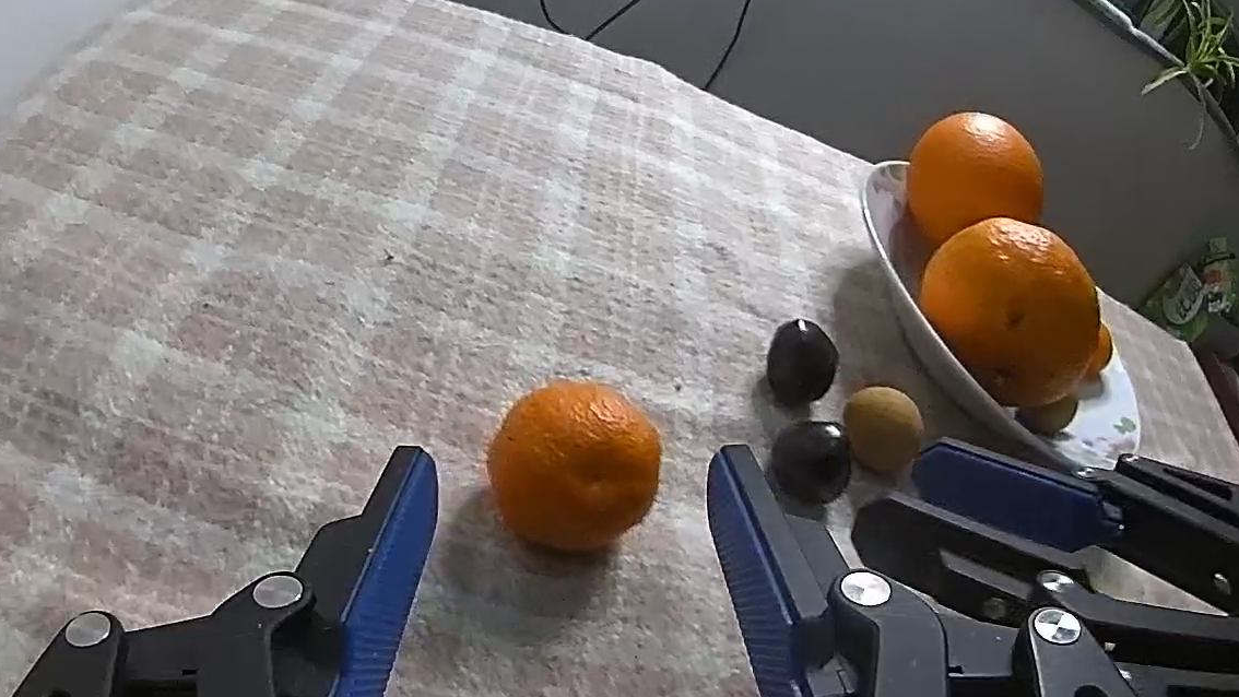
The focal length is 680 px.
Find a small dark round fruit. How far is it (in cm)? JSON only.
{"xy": [804, 357], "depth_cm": 19.5}
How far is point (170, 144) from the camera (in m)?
0.18
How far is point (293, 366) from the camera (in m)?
0.15
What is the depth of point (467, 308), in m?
0.19
